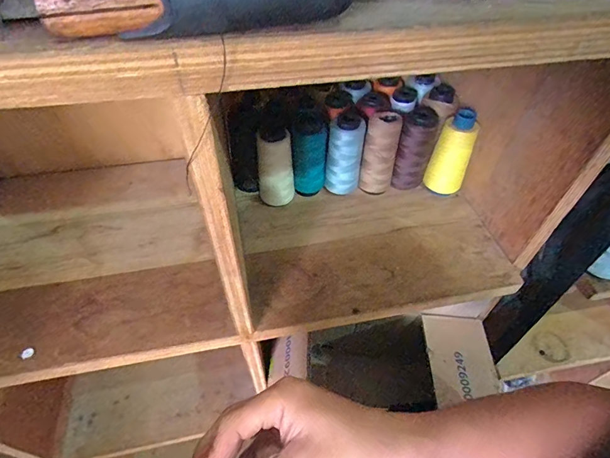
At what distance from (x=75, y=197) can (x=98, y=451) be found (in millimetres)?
413

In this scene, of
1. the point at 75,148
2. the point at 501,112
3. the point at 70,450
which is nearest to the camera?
the point at 501,112

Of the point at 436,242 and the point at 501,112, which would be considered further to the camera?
the point at 436,242

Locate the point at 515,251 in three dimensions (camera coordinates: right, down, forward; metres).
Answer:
(0.250, 0.026, 0.423)

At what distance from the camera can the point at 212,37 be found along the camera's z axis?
0.16 metres

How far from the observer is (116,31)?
0.502 feet

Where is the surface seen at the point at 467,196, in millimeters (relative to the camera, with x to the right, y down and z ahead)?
(230, -46, 505)

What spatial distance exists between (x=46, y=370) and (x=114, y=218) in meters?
0.20

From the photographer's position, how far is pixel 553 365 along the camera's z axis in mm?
695

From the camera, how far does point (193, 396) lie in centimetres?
63.7

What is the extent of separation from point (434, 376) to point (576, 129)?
1.079ft

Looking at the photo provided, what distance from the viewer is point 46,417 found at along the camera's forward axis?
0.54 meters

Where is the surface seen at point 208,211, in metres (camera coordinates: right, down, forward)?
(-0.064, -0.011, 0.236)

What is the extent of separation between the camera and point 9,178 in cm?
50.2

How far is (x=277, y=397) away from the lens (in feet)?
0.74

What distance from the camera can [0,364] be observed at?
0.35 m

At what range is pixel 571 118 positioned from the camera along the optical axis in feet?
1.09

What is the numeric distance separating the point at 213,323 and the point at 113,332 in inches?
3.96

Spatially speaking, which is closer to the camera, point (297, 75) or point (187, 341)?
point (297, 75)

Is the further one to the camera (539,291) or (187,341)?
(539,291)

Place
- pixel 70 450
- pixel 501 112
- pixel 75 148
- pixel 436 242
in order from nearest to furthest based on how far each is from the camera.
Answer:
pixel 501 112, pixel 436 242, pixel 75 148, pixel 70 450

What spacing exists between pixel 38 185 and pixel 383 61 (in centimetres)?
52.7

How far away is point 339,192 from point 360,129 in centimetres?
9.7
